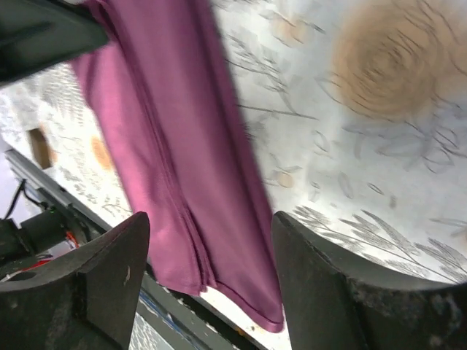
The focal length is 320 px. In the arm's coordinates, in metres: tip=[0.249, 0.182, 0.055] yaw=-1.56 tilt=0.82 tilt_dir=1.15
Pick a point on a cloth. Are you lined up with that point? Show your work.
Cloth: pixel (155, 84)
Where the gripper would land if lowered vertically: (274, 175)
Error right in the picture: about -0.093 m
Error up in the picture: about 0.036 m
Picture right, in the arm's axes = (cos(yaw), sin(yaw)) = (cos(-1.56), sin(-1.56)) = (0.011, -1.000)
Picture up, in the arm's axes = (-sin(yaw), cos(yaw)) = (1.000, 0.011)
Move = error right * picture right + error up * picture up = -0.093 * (0.011, -1.000) + 0.036 * (1.000, 0.011) = (0.035, 0.093) m
Target = tip + move = (0.249, 0.182) + (0.035, 0.093) = (0.284, 0.275) m
Distance to move = sqrt(0.035^2 + 0.093^2) = 0.099 m
Lined up (within 0.02 m)? 0.099 >= 0.02, so no
